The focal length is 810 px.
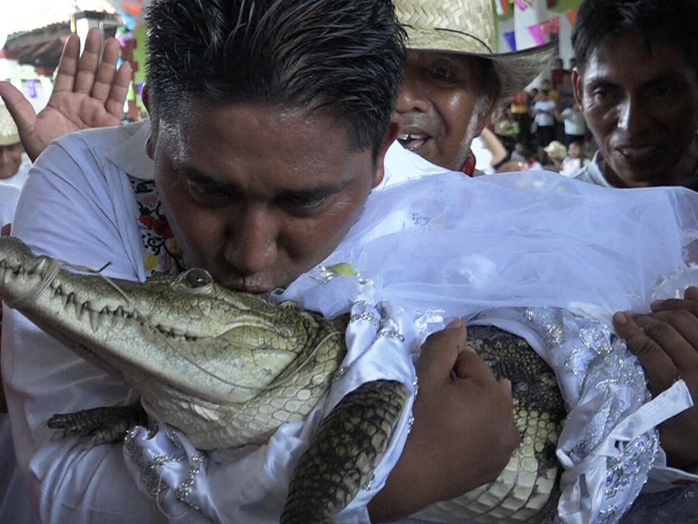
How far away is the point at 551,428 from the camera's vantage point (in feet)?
3.52

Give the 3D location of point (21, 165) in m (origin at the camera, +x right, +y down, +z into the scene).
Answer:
(-1.98, -0.58, 4.90)

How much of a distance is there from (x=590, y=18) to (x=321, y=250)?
53.8 inches

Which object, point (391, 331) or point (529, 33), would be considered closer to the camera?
point (391, 331)

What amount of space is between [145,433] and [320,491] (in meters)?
0.26

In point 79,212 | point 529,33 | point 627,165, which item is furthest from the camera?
point 529,33

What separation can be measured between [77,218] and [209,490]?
0.47m

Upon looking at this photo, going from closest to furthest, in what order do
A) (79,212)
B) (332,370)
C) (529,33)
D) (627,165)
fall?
(332,370)
(79,212)
(627,165)
(529,33)

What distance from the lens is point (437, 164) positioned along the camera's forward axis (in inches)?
68.9

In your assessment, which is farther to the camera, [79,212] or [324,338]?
[79,212]

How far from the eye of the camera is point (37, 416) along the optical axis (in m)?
1.11

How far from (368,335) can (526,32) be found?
9960 millimetres

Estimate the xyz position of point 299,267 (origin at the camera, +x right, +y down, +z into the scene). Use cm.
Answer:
(-7, 1, 109)

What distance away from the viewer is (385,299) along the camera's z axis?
106 cm

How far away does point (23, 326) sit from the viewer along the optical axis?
3.64ft

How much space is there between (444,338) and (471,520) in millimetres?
248

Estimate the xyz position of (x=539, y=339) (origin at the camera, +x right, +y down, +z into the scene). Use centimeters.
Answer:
(26, 11, 111)

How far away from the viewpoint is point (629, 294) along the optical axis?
3.87 ft

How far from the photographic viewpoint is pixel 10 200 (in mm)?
2015

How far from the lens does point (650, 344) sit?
1100 mm

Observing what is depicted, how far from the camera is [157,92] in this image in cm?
109

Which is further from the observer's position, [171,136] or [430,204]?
[430,204]

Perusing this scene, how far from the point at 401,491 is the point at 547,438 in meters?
0.25
